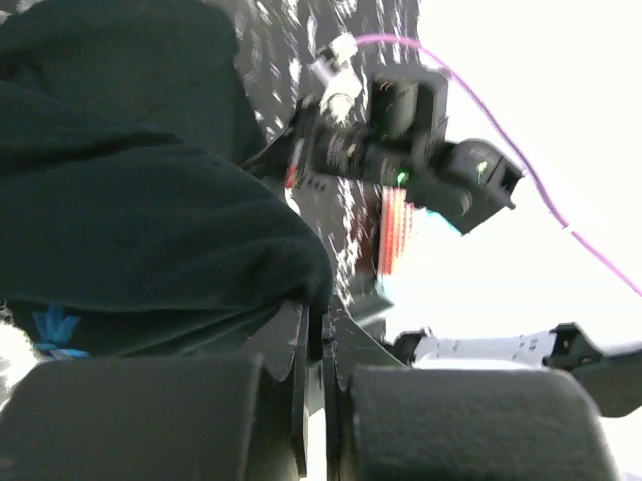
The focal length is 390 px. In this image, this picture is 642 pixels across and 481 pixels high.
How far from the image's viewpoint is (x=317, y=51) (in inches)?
22.11

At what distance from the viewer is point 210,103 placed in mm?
427

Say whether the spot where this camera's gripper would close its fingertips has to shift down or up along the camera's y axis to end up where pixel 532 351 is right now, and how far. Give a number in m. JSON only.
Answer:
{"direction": "down", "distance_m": 0.107}

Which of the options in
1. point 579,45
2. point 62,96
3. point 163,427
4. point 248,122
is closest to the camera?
point 163,427

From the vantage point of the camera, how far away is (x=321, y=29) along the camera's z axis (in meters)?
0.566

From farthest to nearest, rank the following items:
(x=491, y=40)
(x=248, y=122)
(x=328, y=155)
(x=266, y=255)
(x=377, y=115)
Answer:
(x=491, y=40)
(x=248, y=122)
(x=328, y=155)
(x=377, y=115)
(x=266, y=255)

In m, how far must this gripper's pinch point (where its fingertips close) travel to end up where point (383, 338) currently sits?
0.672

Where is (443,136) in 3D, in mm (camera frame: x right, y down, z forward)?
(118, -104, 379)

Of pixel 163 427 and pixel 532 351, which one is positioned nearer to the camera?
pixel 163 427

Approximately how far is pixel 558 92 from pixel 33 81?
80.6 centimetres

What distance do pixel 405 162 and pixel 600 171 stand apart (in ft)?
1.723

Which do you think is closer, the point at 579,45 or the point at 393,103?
the point at 393,103

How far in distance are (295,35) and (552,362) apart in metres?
0.515

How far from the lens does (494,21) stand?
77.4cm

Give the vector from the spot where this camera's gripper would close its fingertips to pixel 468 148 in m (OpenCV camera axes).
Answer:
(0.145, -0.113, 0.231)

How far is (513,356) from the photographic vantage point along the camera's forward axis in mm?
470

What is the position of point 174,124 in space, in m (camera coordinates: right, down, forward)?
(-0.150, -0.121, 0.393)

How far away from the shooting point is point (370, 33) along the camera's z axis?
2.172 feet

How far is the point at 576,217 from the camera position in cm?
73.0

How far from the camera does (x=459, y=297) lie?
34.56 inches

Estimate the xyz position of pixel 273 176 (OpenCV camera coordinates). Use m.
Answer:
(-0.058, -0.080, 0.466)

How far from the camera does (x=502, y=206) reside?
0.352 m

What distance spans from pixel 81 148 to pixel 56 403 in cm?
23.5

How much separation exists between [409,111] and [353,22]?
0.352 metres

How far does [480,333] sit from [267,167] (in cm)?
64.1

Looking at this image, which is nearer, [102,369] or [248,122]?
[102,369]

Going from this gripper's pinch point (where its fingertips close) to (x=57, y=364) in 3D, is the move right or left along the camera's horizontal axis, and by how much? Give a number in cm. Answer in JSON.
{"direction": "left", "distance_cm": 2.2}
